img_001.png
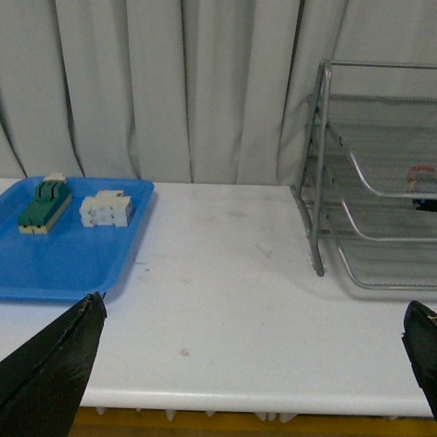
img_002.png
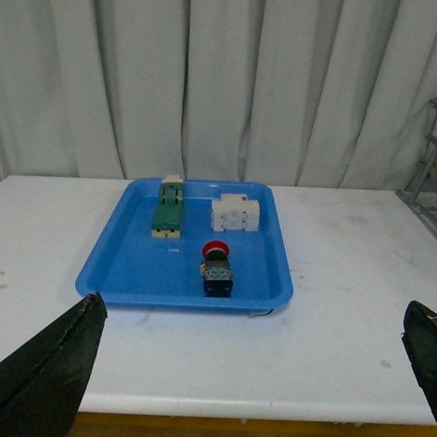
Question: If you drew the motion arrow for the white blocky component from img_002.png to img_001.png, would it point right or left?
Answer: Left.

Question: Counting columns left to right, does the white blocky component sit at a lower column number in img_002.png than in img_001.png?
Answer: No.

